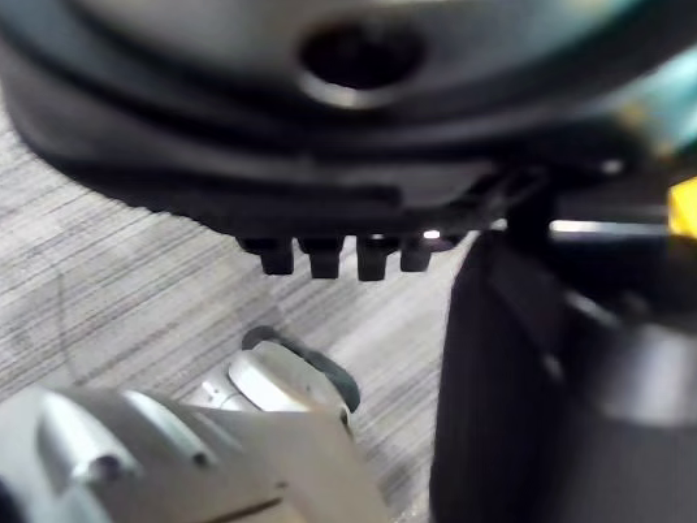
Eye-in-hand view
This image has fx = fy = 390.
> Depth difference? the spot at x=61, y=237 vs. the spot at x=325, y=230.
43.5 centimeters
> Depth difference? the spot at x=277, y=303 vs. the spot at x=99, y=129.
53.6 centimeters
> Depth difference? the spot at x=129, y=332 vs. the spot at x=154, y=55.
48.4 centimeters
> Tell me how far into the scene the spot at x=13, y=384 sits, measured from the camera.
48.8 centimeters
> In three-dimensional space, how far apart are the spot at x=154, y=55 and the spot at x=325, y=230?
4.5 centimeters
